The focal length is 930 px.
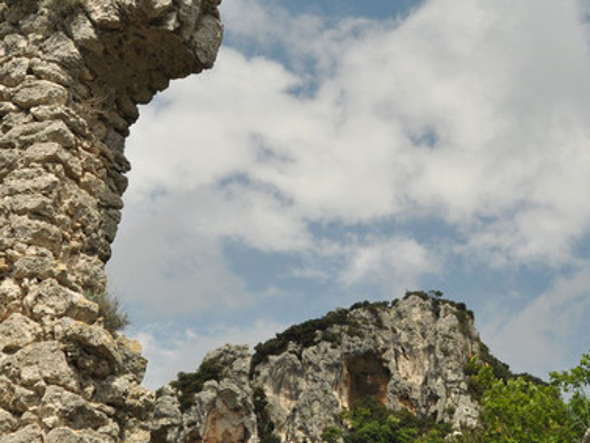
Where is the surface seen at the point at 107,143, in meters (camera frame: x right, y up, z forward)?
(-1.40, 0.59, 7.13)

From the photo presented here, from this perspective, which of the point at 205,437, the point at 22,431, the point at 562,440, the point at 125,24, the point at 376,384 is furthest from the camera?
the point at 376,384

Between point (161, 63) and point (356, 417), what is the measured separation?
4635 cm

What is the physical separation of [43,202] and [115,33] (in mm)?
1546

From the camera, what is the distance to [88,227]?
6.66 meters

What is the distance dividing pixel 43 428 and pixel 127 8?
10.1ft

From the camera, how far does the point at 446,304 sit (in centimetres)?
6168

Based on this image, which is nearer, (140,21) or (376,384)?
(140,21)

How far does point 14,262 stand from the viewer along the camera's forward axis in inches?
243

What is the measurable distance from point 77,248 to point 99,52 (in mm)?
1495

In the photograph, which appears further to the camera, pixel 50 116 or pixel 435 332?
pixel 435 332

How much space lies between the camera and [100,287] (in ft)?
21.5

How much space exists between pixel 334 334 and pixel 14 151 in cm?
5077

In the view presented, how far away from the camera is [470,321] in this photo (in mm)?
61326

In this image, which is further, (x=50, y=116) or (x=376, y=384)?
(x=376, y=384)

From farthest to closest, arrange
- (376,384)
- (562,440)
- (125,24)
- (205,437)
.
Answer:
(376,384), (205,437), (562,440), (125,24)

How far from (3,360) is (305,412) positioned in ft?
152

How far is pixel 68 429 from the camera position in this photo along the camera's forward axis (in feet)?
18.3

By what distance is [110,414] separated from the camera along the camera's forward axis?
599cm

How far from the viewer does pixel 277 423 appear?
50.8 metres

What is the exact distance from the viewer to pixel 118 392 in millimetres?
6053

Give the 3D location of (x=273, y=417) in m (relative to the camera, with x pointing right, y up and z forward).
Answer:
(-1.16, -10.68, 51.07)

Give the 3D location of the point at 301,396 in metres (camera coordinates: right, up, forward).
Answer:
(0.38, -9.74, 51.84)
